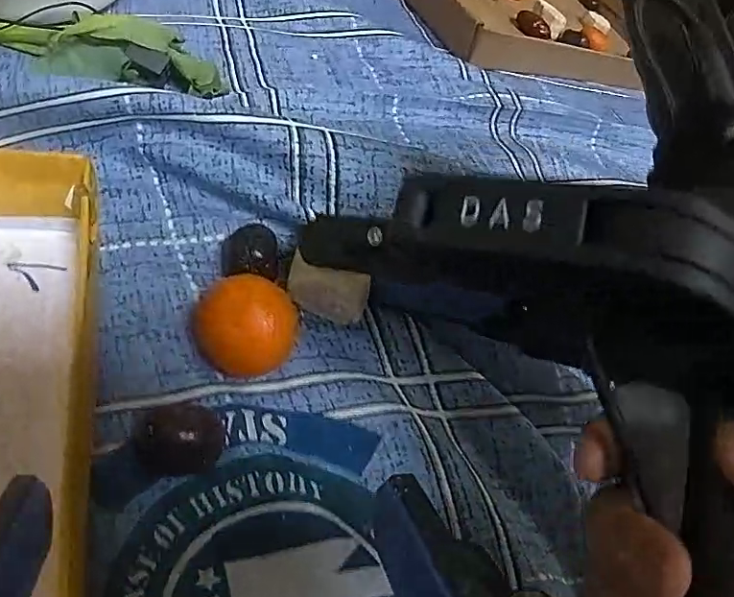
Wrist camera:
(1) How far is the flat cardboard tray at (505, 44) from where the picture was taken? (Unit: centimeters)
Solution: From the viewpoint of this photo, the flat cardboard tray at (505, 44) is 37.9 centimeters away.
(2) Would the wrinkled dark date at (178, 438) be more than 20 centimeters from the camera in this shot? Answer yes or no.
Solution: no
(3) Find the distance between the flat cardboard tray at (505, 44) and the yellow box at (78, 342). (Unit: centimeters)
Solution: Going straight from the flat cardboard tray at (505, 44) to the yellow box at (78, 342) covers 34.5 centimeters.
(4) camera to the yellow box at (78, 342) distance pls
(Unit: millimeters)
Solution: Relative to the camera, the yellow box at (78, 342) sits at a depth of 157 millimeters.
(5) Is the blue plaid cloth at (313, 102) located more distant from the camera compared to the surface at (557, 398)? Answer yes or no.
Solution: yes
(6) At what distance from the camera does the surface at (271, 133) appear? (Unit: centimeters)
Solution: Measured from the camera, the surface at (271, 133) is 23.8 centimeters away.
